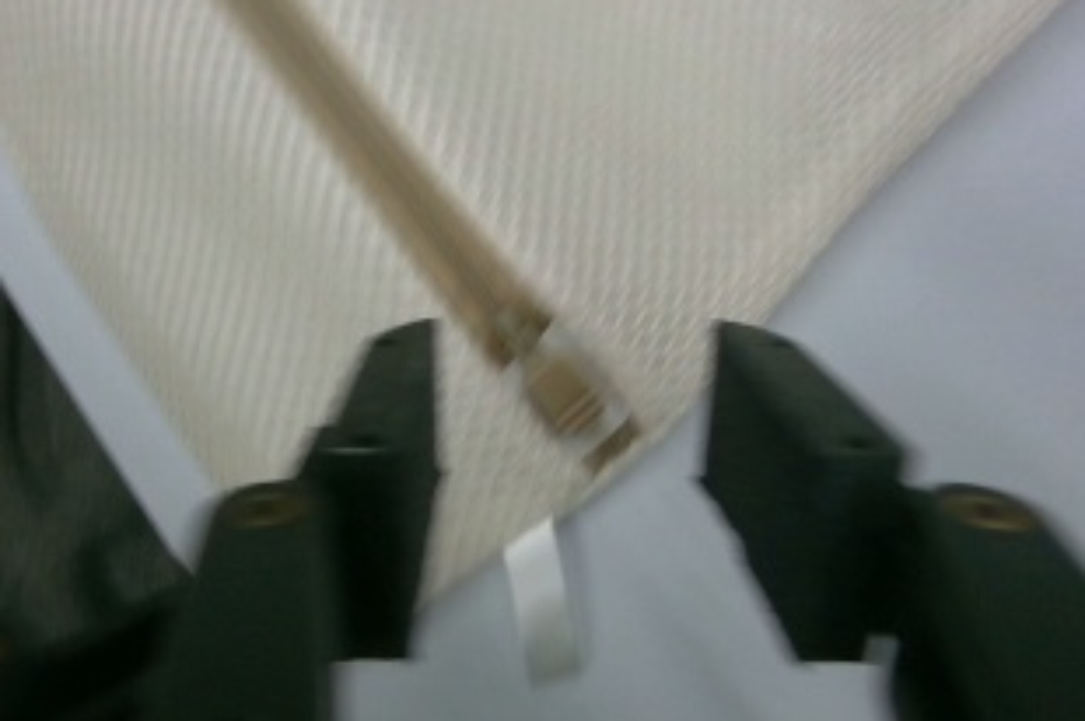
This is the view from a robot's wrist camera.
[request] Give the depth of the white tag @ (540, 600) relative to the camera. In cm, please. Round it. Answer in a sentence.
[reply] The z-distance from the camera to the white tag @ (540, 600) is 15 centimeters.
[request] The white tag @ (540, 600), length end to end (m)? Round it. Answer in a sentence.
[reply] From one end to the other, the white tag @ (540, 600) is roughly 0.03 meters.
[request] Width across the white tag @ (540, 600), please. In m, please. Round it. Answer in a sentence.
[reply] The breadth of the white tag @ (540, 600) is about 0.01 meters.
